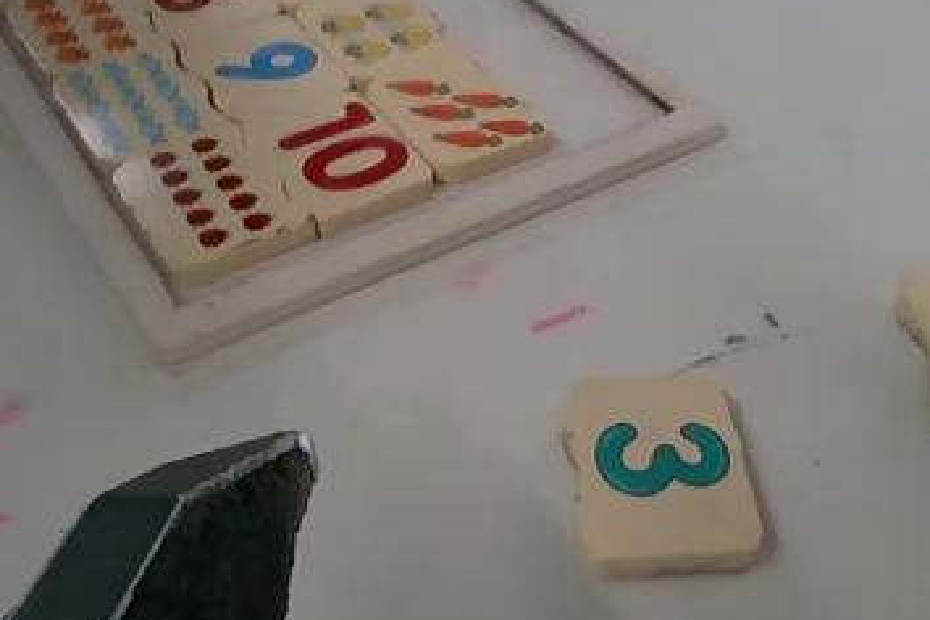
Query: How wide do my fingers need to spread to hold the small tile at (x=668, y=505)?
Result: Approximately 0.027 m.
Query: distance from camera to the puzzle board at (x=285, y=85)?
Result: 0.222 m or so.
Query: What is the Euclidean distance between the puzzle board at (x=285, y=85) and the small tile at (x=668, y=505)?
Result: Just about 0.131 m.
